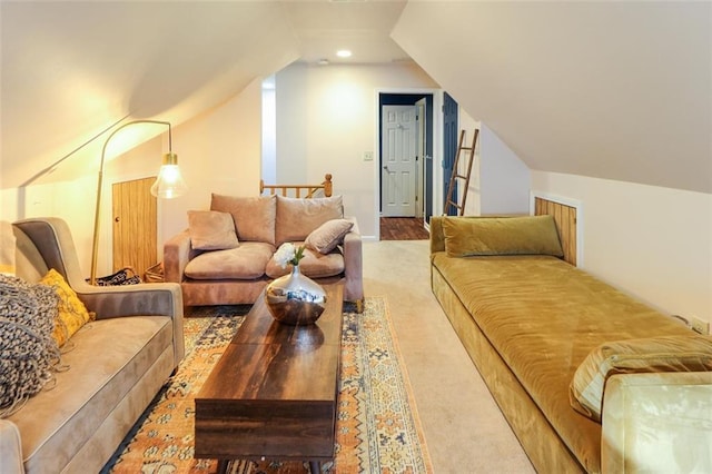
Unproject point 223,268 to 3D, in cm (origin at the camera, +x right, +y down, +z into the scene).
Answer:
(-96, 23, 348)

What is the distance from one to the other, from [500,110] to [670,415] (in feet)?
9.81

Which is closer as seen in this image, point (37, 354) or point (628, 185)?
point (37, 354)

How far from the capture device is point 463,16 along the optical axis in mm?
2971

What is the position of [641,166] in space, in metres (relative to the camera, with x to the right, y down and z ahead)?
(1.57, -0.39, 2.65)

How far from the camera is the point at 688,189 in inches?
96.6

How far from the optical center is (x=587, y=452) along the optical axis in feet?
4.59

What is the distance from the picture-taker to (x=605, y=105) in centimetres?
243

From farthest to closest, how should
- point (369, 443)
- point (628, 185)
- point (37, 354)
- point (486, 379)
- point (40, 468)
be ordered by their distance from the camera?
point (628, 185) > point (486, 379) > point (369, 443) > point (37, 354) > point (40, 468)

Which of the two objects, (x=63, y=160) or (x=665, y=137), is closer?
(x=665, y=137)

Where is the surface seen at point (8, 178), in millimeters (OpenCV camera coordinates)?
(-1808, -304, 2514)

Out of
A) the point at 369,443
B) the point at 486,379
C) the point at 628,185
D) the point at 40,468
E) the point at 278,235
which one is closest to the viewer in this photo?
the point at 40,468

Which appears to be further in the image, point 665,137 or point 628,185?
point 628,185

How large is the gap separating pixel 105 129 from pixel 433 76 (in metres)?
2.90

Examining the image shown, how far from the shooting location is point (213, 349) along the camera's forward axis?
117 inches

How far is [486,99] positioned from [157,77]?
8.05 feet

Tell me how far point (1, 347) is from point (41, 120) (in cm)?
117

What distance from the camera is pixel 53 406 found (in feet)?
5.04

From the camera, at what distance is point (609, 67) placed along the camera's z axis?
2.15m

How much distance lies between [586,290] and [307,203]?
7.79 feet

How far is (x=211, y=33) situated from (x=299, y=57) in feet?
8.72

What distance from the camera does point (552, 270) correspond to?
3.24 m

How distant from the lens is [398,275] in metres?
4.80
